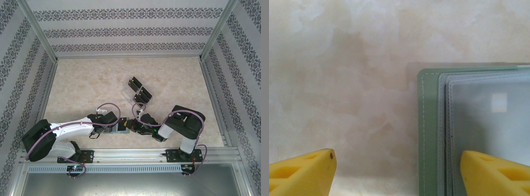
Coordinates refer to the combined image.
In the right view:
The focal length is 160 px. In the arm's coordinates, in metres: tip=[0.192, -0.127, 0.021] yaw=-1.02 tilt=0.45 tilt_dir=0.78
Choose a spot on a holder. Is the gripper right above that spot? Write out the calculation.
Holder: at (430, 134)
Where the gripper would land: (400, 149)
Offset right in the image ≈ 0.020 m
Offset up in the image ≈ 0.011 m
Image right, in the arm's axes = (cos(yaw), sin(yaw)) = (cos(-1.02), sin(-1.02)) = (0.523, -0.852)
Image up, in the arm's axes = (-sin(yaw), cos(yaw)) = (0.852, 0.523)
Move = offset right × image right + offset up × image up = 0.020 × (0.523, -0.852) + 0.011 × (0.852, 0.523) = (0.020, -0.011) m
Target = tip + move = (0.192, -0.127) + (0.020, -0.011) = (0.212, -0.138) m
Distance to move = √(0.020² + (-0.011)²) = 0.023 m
Lined up (within 0.02 m)? 0.023 ≥ 0.02, so no
